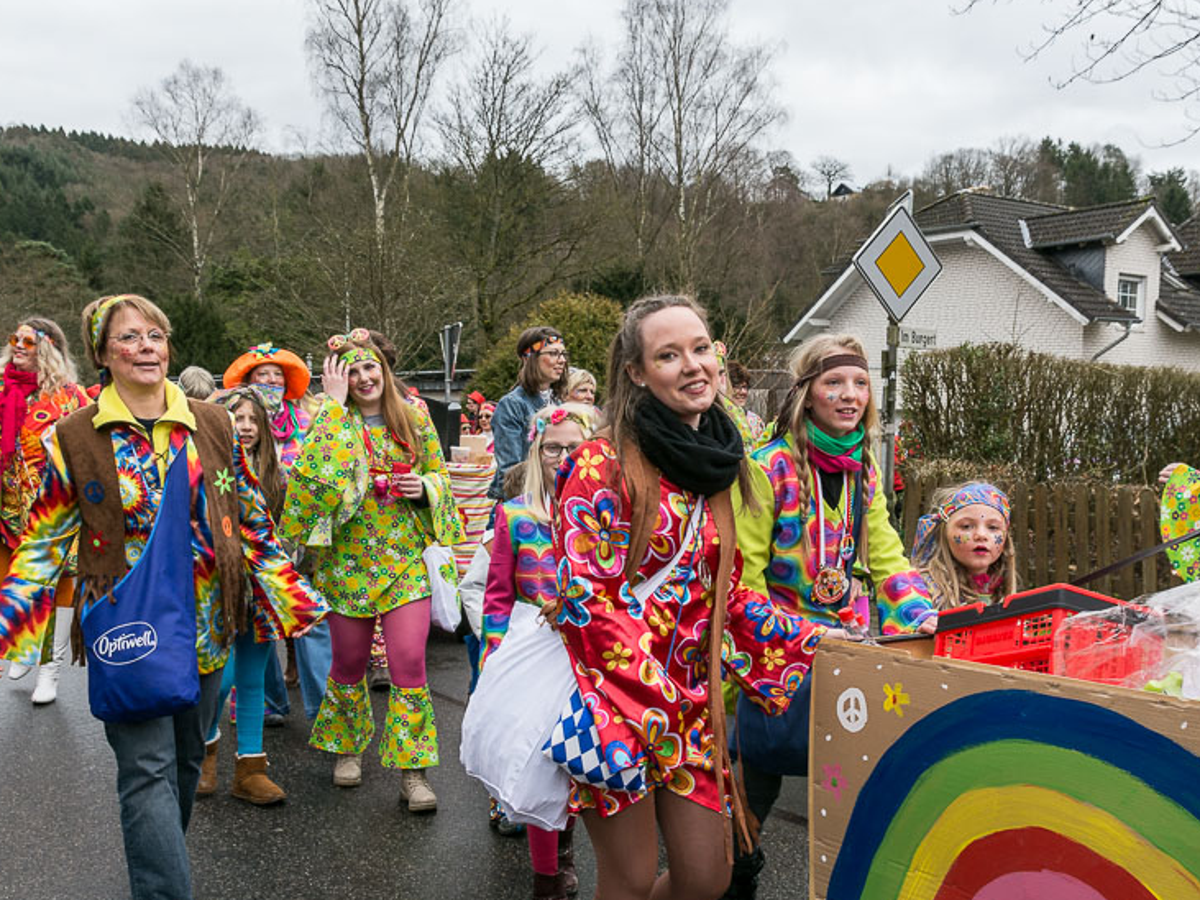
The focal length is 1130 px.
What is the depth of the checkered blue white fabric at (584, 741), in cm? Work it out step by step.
Endpoints: (563, 710), (640, 791)
Actual size ≈ 23.8 cm
Size in pixels = √((640 - 563)² + (791 - 710)²) = 112 px
Depth = focal length × actual size / size in pixels = 1130 × 23.8 / 112 = 240.1 cm
